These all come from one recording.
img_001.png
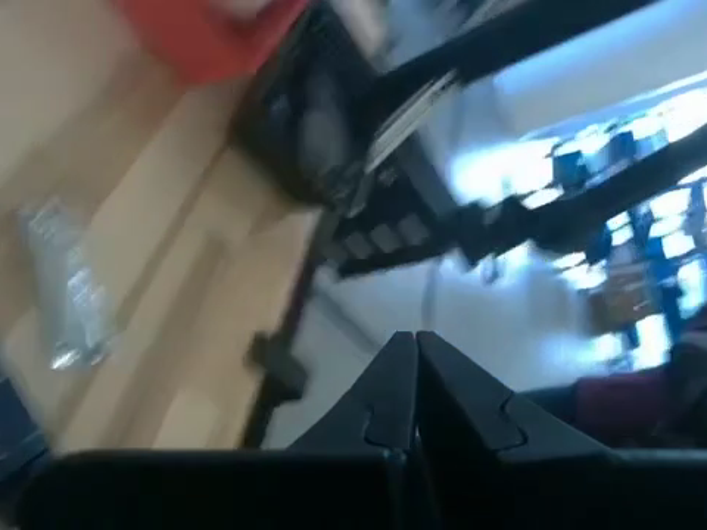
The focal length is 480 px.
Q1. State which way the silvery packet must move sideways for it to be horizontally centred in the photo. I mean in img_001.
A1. right

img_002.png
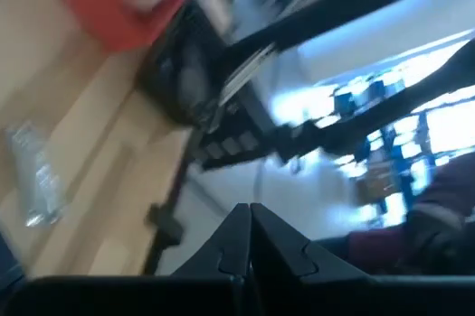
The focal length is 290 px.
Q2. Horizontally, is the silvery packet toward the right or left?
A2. left

